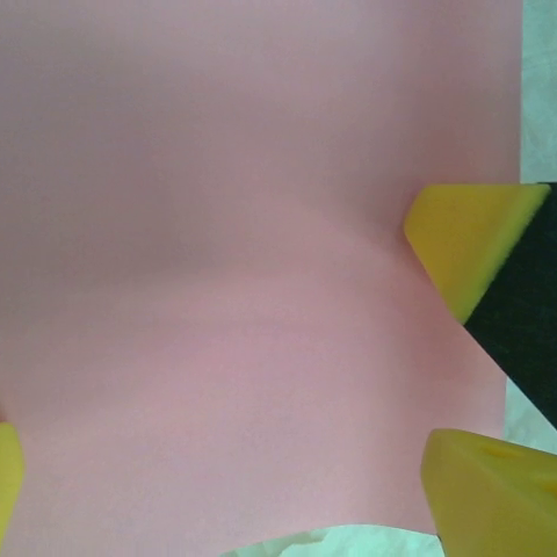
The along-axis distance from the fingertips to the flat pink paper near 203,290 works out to 1.6 in.
